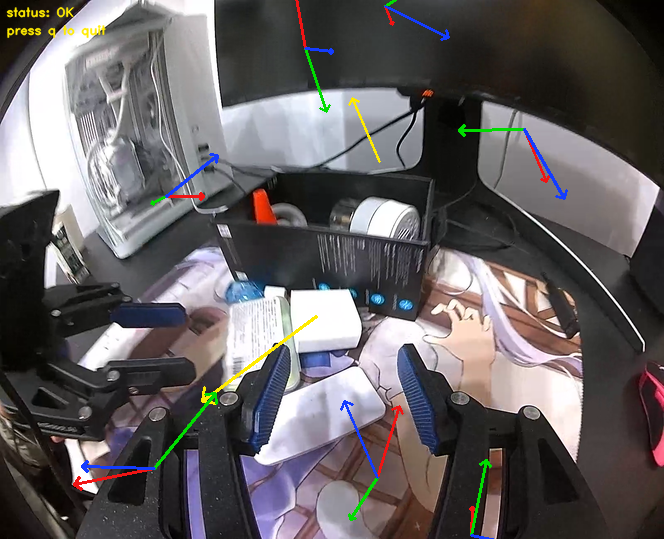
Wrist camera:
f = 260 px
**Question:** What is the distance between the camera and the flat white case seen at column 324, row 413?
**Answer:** 141 millimetres

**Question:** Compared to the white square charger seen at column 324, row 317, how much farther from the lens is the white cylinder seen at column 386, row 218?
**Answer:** 31 millimetres

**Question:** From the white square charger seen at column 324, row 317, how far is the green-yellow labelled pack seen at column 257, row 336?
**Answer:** 50 millimetres

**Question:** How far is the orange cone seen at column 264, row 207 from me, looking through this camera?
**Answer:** 187 millimetres

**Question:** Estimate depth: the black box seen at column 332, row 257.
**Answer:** 175 millimetres

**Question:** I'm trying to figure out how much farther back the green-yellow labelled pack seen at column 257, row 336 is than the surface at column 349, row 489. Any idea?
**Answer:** 61 millimetres

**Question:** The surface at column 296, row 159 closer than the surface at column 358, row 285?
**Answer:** Nope

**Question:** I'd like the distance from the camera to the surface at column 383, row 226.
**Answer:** 196 millimetres

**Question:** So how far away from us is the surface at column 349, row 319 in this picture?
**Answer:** 167 millimetres

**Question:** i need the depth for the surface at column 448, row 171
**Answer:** 339 millimetres

